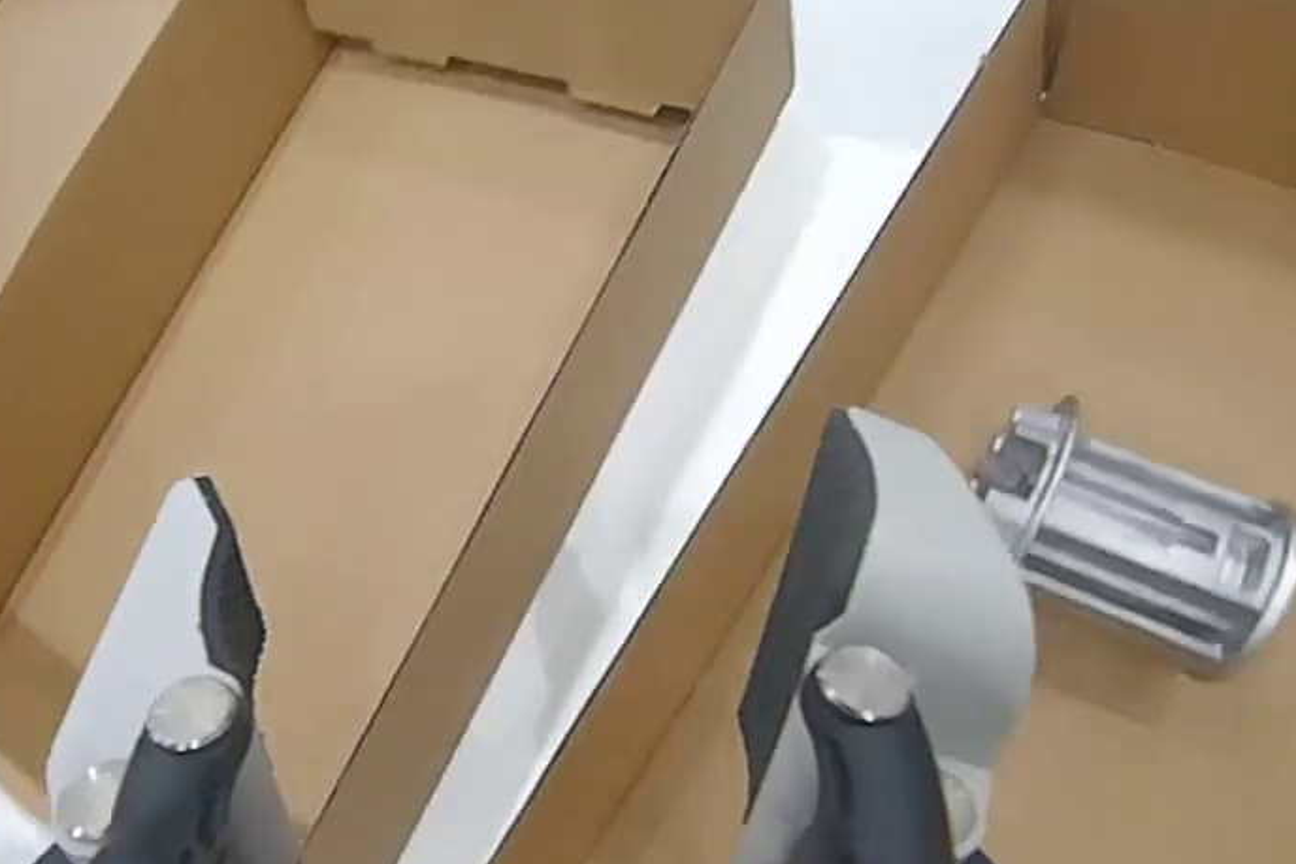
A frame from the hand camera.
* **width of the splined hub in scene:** 3.9cm
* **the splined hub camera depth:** 20.6cm
